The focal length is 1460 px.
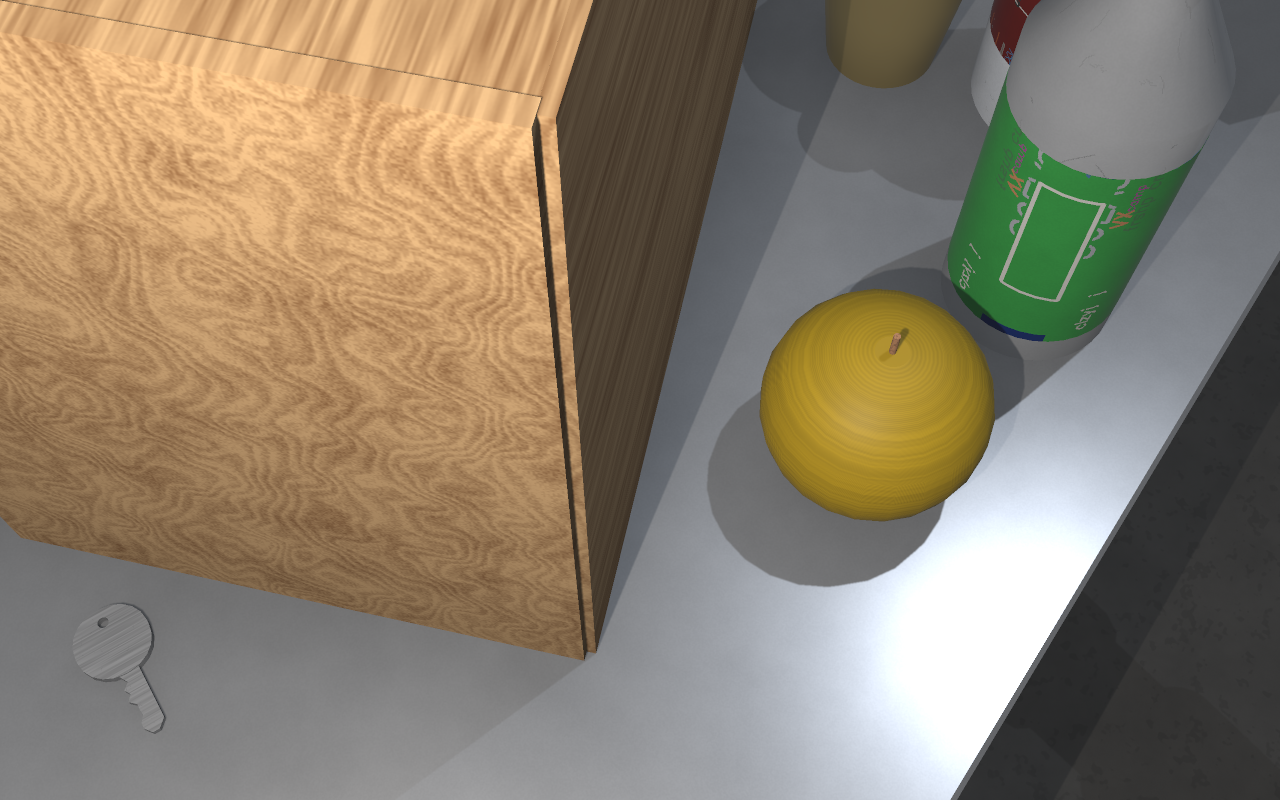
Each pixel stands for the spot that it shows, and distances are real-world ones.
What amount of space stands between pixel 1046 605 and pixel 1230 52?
0.202 m

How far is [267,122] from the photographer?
0.898 ft

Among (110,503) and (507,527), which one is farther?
(110,503)

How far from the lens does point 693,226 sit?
0.574 metres

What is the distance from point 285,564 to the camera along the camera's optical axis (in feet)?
1.651

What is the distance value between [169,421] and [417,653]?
0.150 m

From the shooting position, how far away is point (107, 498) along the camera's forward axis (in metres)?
0.484

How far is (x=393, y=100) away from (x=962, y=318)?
1.208 ft

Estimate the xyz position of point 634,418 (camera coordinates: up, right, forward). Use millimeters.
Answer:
(-6, -2, 496)

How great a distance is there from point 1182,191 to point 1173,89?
0.603 feet

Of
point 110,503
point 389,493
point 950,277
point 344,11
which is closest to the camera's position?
point 344,11

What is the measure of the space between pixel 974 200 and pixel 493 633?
0.237 meters

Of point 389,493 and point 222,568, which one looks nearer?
point 389,493

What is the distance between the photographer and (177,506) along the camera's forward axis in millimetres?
475

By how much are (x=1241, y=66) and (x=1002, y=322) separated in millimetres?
196

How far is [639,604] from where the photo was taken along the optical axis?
534mm

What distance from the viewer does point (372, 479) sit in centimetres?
41.8

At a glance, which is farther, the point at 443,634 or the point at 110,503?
the point at 443,634

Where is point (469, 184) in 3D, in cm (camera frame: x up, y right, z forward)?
(4.1, -3.2, 27.7)

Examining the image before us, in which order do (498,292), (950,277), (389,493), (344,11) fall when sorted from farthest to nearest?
(950,277) > (389,493) > (498,292) > (344,11)

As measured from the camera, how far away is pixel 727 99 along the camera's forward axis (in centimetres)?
61.5

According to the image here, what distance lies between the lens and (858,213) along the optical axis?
61.6 centimetres

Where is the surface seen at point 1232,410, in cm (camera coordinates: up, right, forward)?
(-0.9, 52.6, 129.6)
